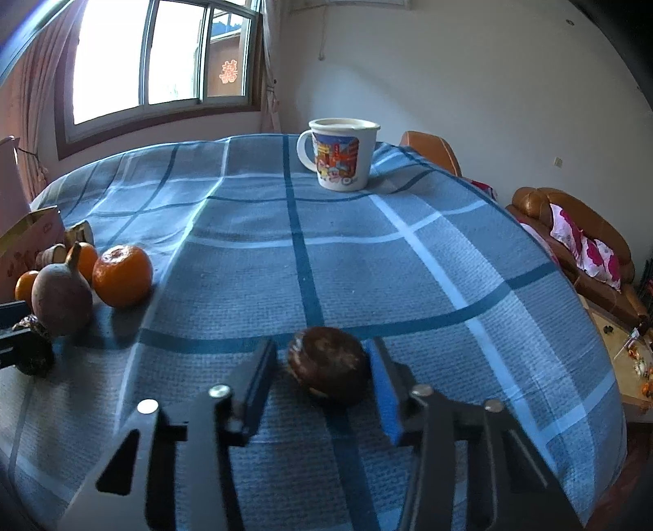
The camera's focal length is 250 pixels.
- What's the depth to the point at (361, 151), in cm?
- Maybe 29.4 centimetres.
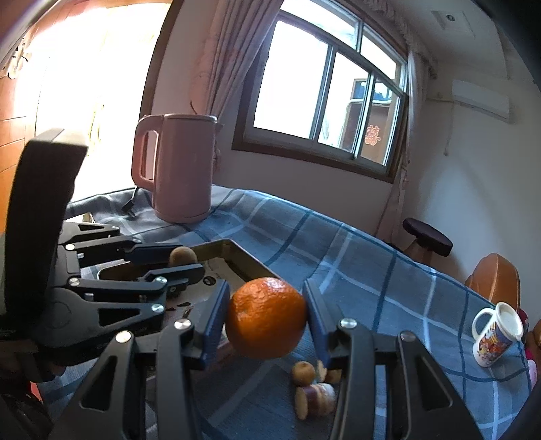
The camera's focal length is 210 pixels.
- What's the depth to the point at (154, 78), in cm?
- Maybe 72.0 centimetres.
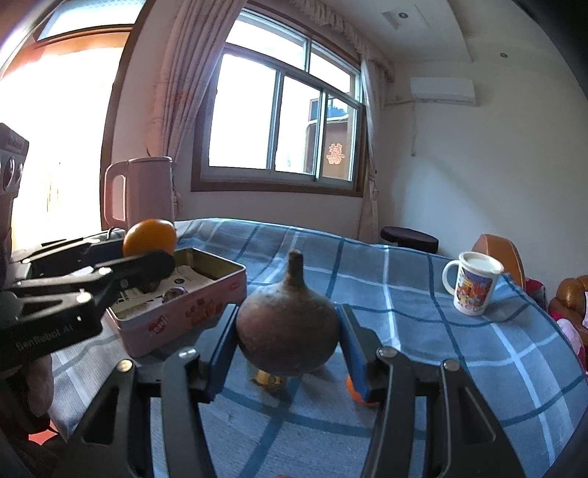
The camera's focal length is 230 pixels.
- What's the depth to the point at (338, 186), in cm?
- Maybe 216.4 centimetres.
